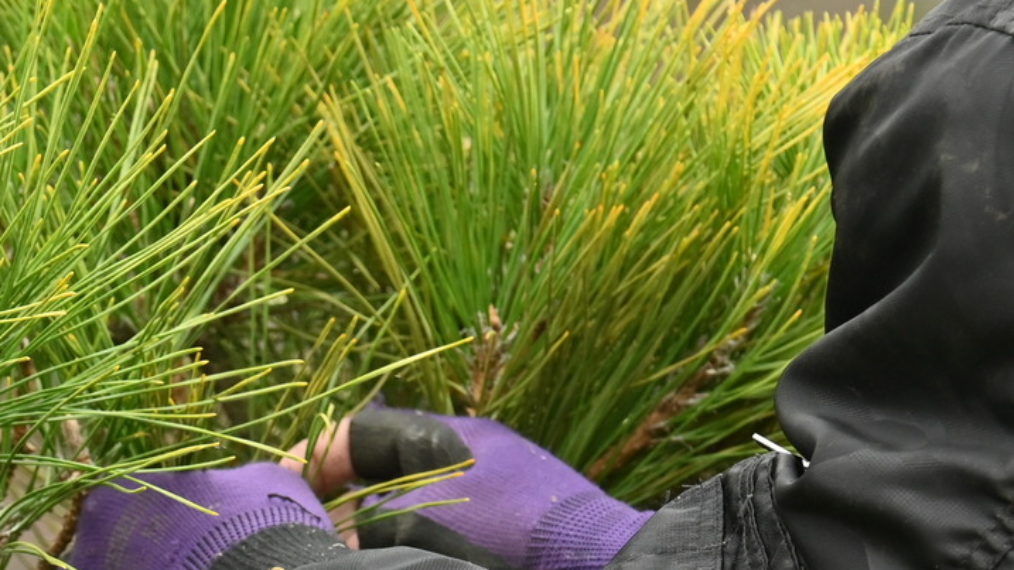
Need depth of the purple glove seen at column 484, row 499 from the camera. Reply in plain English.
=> In camera coordinates, the purple glove seen at column 484, row 499 has a depth of 1.43 meters.
